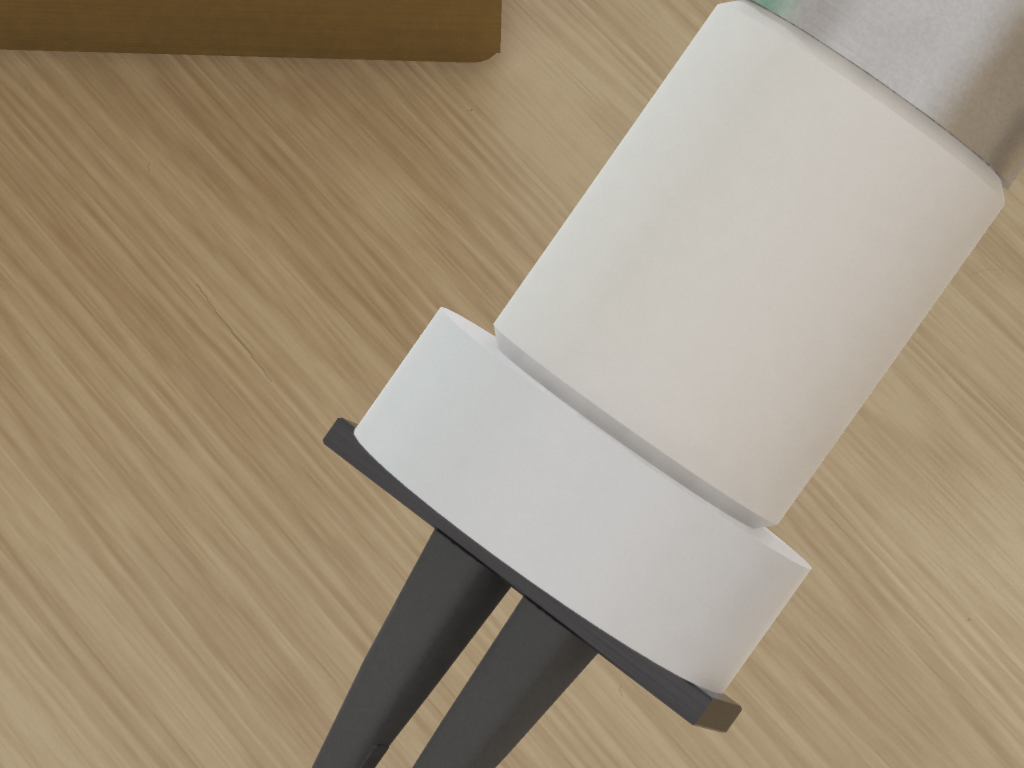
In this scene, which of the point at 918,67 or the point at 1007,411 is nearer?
the point at 918,67

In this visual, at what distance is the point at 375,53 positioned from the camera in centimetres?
112.4

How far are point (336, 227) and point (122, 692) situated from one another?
180 mm

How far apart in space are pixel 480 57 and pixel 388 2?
46mm

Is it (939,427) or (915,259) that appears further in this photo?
(939,427)

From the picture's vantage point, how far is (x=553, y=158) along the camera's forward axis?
3.634ft

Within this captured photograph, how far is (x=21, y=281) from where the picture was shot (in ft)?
3.535

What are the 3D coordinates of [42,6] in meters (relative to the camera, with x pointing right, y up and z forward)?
(-0.153, 0.123, 1.101)

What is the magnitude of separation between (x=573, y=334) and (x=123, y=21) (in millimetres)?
546

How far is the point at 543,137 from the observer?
1.112 meters

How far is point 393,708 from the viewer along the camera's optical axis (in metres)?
0.618

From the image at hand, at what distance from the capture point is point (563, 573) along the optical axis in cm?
57.8

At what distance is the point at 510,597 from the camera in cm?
101.7

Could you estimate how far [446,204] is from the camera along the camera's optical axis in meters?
1.097

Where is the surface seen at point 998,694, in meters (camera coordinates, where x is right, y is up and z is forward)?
(0.144, -0.092, 1.002)

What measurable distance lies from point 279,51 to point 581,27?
0.102 metres

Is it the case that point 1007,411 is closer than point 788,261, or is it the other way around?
point 788,261

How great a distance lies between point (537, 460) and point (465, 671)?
43.1cm

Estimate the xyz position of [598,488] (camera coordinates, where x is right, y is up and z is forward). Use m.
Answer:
(0.015, -0.018, 0.577)

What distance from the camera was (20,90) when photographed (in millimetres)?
1120

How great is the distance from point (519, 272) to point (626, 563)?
1.668 ft
